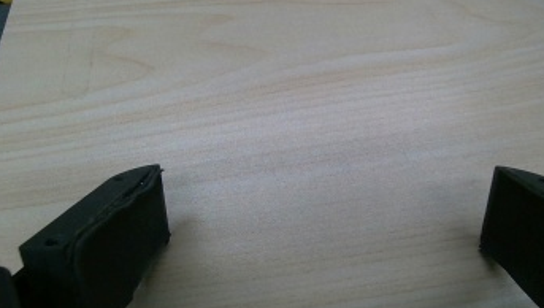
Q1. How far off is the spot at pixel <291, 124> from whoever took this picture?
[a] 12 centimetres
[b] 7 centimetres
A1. a

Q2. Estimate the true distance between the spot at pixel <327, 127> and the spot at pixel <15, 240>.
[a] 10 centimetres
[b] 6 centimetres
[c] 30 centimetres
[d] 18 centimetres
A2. a

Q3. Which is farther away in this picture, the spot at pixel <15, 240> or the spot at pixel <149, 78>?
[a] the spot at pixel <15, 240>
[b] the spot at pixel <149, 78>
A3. b

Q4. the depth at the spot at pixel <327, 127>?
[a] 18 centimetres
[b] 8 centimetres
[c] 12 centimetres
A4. c

